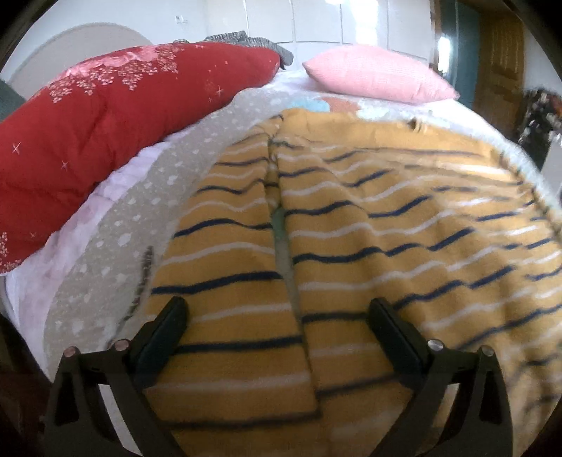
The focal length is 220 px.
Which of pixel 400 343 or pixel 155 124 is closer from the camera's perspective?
pixel 400 343

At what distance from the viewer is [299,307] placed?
0.111m

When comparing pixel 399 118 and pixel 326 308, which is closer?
pixel 326 308

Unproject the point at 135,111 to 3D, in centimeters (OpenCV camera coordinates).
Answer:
(-23.8, -20.6, 25.6)

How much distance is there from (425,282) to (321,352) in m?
0.075

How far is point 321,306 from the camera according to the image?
105 mm

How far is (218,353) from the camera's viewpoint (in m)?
0.086

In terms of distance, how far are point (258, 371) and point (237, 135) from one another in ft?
1.006

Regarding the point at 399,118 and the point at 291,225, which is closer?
the point at 291,225

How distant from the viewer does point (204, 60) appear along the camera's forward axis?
1.056 ft

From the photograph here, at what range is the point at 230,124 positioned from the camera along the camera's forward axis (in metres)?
0.333

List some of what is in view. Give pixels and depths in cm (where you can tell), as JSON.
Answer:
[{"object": "red floral quilt", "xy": [105, 116]}, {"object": "grey dotted blanket", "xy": [116, 246], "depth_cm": 16.3}, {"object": "mustard sweater", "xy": [351, 225], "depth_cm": 13.3}, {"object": "pink pillow", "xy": [379, 73], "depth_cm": 37.9}]

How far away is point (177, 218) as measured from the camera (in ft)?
0.597

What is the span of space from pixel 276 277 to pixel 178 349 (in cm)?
6.4

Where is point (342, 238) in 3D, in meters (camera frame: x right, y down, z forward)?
(0.040, 0.002, 0.131)

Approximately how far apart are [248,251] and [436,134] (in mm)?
372

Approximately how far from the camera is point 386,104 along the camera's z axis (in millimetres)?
391

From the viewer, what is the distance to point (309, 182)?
16.1cm
